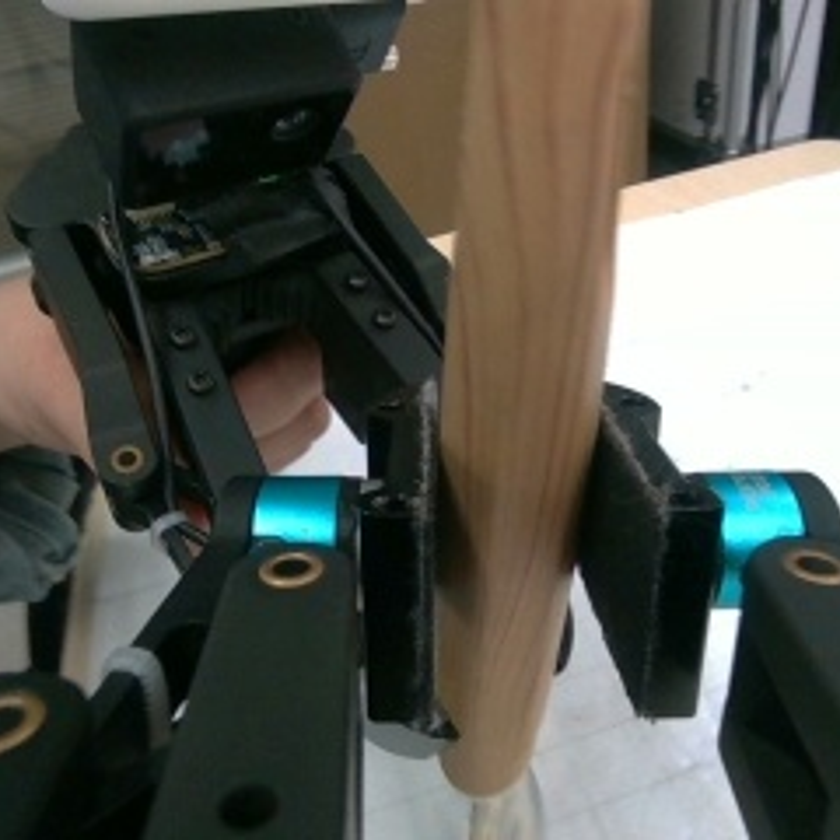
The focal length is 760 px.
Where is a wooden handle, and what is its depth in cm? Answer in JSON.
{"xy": [554, 47], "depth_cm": 6.8}
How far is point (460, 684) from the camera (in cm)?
10.2
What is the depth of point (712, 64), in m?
1.91
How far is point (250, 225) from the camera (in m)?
0.15
